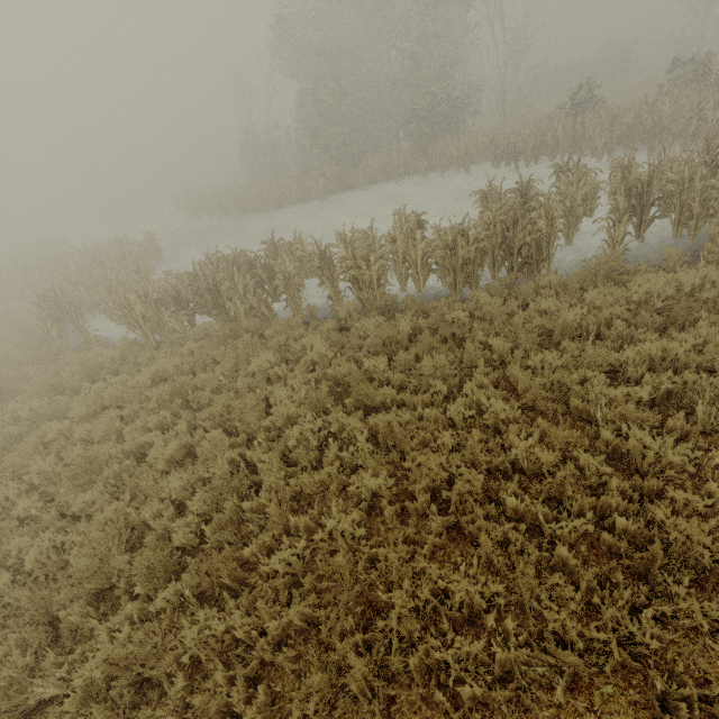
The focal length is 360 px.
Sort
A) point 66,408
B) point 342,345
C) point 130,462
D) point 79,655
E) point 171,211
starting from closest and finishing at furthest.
point 79,655 → point 130,462 → point 342,345 → point 66,408 → point 171,211

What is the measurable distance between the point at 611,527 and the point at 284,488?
4.25 m

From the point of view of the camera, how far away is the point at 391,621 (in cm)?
343

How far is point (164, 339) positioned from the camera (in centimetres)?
1181

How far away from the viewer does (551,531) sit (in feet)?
13.3

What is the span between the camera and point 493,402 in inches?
218

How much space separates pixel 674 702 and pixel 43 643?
649cm

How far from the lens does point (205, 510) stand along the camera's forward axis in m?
5.25

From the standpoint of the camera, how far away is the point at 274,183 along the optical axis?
29.1 metres

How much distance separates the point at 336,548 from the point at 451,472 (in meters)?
1.83

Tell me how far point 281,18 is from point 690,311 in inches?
1164

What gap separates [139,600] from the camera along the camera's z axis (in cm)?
463

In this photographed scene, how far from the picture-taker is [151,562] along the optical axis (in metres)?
4.82

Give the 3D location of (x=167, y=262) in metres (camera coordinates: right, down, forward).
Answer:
(-11.78, -5.98, 22.11)

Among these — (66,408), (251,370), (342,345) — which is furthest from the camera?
(66,408)

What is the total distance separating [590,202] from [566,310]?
690cm

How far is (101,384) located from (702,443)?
12.3 metres

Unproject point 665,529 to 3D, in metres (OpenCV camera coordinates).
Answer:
(3.04, 1.69, 3.57)

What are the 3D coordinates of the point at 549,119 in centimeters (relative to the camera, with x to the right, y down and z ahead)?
(1028, -1295, 1941)

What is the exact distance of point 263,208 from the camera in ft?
96.1

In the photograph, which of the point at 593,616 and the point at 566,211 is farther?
the point at 566,211

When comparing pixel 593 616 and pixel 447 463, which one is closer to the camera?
pixel 593 616
